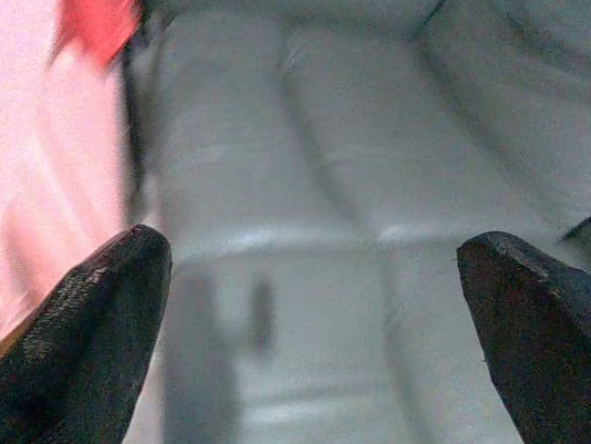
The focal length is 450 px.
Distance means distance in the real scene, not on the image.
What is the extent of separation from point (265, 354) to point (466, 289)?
0.359m

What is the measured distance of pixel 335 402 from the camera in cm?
42.3

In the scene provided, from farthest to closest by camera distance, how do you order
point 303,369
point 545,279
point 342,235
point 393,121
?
point 393,121 > point 342,235 > point 303,369 > point 545,279

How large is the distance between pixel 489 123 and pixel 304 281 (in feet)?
1.702

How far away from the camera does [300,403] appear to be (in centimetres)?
41.6

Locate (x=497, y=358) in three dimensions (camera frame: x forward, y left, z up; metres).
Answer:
(0.089, -0.039, -0.027)

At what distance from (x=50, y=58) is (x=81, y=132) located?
0.093m

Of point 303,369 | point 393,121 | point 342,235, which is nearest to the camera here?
point 303,369

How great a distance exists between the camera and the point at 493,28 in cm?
80.0

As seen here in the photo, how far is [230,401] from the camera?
410 millimetres

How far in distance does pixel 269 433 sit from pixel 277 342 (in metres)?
0.083

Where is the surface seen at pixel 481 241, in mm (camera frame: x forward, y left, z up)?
(94, -39, -4)

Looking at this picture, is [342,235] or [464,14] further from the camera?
[464,14]

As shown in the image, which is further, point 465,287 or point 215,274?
point 215,274

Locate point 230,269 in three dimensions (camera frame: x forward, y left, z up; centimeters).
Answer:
(48.9, 7.1, -5.2)

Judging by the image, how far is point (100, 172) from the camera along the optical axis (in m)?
0.563

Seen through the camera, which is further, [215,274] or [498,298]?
[215,274]

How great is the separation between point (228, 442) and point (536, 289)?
1.244ft

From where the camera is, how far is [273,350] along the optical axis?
441 mm

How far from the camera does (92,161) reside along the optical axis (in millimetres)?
544

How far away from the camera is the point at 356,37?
885 millimetres

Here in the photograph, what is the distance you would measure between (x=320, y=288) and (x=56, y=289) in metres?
0.437

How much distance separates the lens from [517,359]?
0.268 feet
